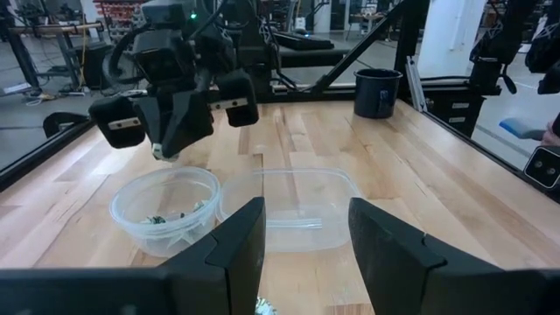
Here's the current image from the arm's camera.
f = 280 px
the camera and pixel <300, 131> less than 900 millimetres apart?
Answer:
yes
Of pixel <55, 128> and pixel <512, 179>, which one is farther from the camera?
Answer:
Pixel <55, 128> is farther.
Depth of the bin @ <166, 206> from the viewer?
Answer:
401 millimetres or so.
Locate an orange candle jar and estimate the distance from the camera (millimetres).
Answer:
I can't answer that: there isn't an orange candle jar in the photo.
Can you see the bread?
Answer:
no
